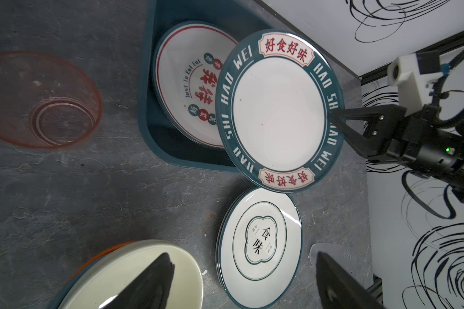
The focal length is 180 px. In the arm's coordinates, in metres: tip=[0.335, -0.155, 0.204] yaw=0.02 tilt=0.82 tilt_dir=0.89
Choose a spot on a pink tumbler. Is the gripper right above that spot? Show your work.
Pink tumbler: at (46, 100)
Spot straight below the gripper: (163, 213)
Gap right in the picture ≈ -0.128 m
Gap up in the picture ≈ 0.126 m
Picture right, in the arm's axes = (cos(yaw), sin(yaw)) = (cos(0.02), sin(0.02)) = (1.000, 0.020)
Picture up, in the arm's axes = (-sin(yaw), cos(yaw)) = (-0.020, 1.000)
Move = gap right · picture right + gap up · picture up = -0.128 · (1.000, 0.020) + 0.126 · (-0.020, 1.000) = (-0.131, 0.123) m
Goal = tip + move = (0.335, -0.155) + (-0.131, 0.123) = (0.204, -0.032) m
Distance to move = √((-0.131)² + 0.123²) = 0.180 m
Lined up (within 0.02 m)? 0.180 ≥ 0.02, so no
